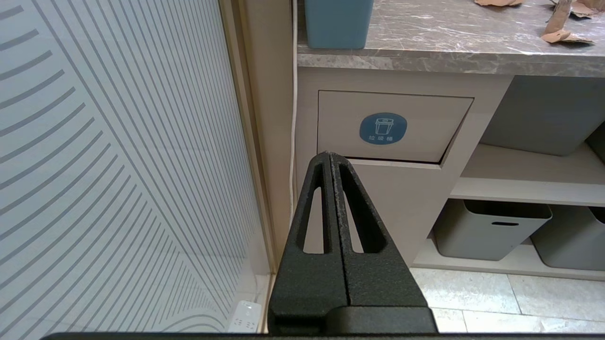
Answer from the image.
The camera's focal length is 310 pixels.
The additional distance from the camera to the white bin icon at <383, 128>, beyond the spot at pixel <134, 114>, is 0.433 meters.
The additional distance from the camera to the spot at pixel <471, 232>, beyond the spot at pixel <107, 145>, is 0.782 meters.
The additional distance from the camera to the spot at pixel <468, 190>, beyond the spot at pixel <266, 102>, is 0.271 meters.
The additional distance from the camera to the spot at pixel <271, 214>, beyond the spot at pixel <309, 119>, is 0.197 meters.
